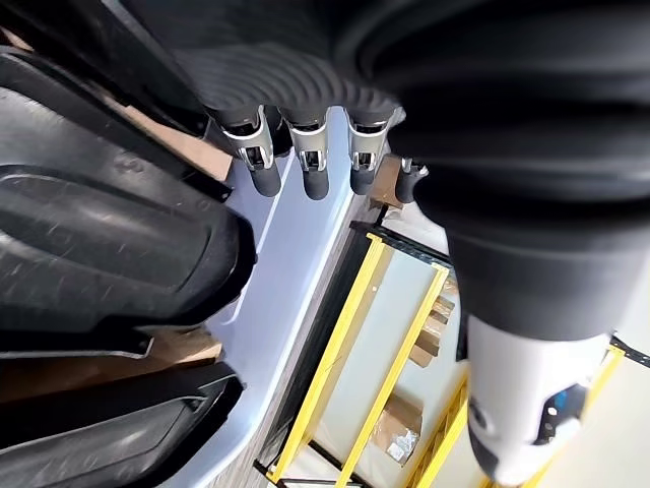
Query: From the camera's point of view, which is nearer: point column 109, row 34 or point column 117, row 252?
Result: point column 109, row 34
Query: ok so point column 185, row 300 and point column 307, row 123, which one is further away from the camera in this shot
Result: point column 185, row 300
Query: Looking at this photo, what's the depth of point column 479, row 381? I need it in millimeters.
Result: 74mm
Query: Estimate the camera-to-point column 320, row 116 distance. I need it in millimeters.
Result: 134mm
